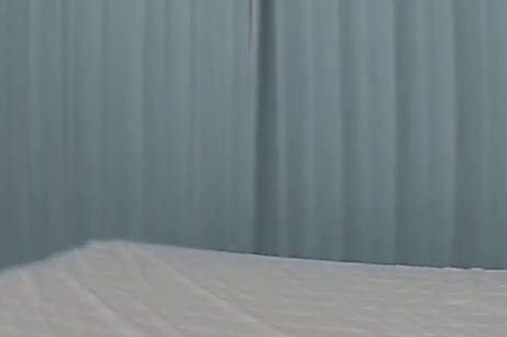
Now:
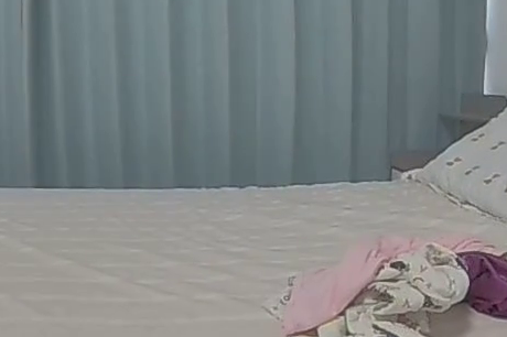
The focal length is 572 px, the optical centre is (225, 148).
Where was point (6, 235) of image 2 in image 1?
[229, 301]
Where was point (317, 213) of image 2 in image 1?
out of view
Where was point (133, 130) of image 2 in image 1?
[356, 198]
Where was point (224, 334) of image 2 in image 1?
out of view
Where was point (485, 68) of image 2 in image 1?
out of view
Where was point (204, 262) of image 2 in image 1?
out of view
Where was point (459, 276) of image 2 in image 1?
out of view
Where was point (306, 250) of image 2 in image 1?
out of view
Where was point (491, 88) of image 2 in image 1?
out of view
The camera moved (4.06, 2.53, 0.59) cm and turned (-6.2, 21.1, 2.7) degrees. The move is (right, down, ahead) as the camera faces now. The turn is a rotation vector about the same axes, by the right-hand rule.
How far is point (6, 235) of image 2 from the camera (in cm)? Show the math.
In image 1: (229, 301)
Lens distortion: too large to triangulate
Depth ≈ 113.2 cm
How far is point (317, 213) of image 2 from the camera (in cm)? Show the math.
In image 1: out of view, so can't triangulate
Depth ≈ 135.2 cm
